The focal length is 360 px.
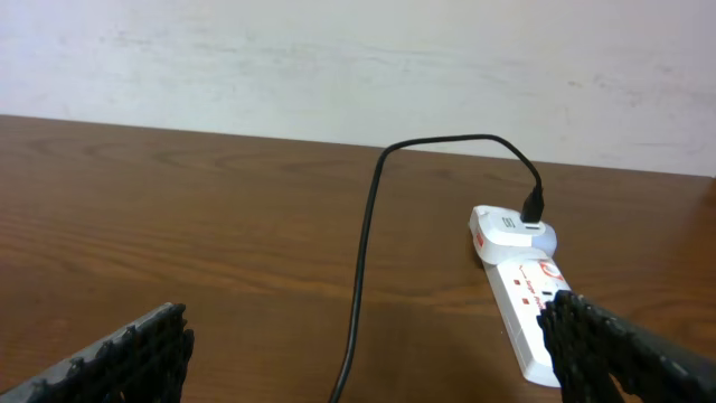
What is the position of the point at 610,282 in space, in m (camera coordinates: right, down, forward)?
(0.255, 0.083, 0.358)

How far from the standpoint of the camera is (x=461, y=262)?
1.219ft

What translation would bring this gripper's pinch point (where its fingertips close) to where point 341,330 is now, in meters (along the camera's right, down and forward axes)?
(-0.010, 0.071, 0.198)

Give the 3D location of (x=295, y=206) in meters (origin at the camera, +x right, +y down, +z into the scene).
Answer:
(-0.072, 0.008, 0.443)

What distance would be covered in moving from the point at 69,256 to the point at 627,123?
757 mm

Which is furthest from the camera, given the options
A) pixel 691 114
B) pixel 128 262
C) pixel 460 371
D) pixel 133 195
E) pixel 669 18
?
pixel 691 114

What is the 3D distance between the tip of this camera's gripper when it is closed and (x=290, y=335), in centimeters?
21.1

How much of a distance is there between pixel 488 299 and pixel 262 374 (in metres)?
0.204

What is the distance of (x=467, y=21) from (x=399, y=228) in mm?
322

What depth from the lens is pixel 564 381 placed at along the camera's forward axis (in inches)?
3.45

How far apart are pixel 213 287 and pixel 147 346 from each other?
0.867 ft

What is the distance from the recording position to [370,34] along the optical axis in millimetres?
534

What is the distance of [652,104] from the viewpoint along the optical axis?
0.547 m

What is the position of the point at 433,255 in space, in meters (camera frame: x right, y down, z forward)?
(0.082, 0.058, 0.378)

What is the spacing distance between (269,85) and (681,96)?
62.8 centimetres

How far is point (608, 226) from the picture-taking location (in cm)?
44.4

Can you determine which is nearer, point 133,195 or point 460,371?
point 460,371

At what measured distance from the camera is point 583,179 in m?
0.550

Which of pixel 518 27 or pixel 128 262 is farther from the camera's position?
pixel 518 27

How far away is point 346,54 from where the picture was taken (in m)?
0.551

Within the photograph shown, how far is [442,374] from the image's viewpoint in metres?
0.264

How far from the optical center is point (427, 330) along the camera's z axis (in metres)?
0.297

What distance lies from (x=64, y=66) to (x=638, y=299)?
83.0cm

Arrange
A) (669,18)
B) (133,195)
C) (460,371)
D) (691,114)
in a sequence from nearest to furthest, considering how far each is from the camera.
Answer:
(460,371)
(133,195)
(669,18)
(691,114)

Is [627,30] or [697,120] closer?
[627,30]

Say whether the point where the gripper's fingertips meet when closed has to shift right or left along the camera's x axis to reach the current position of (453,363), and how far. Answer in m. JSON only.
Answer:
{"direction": "right", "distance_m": 0.075}

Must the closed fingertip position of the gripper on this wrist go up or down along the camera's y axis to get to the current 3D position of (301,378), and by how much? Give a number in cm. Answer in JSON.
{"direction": "down", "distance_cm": 9.2}
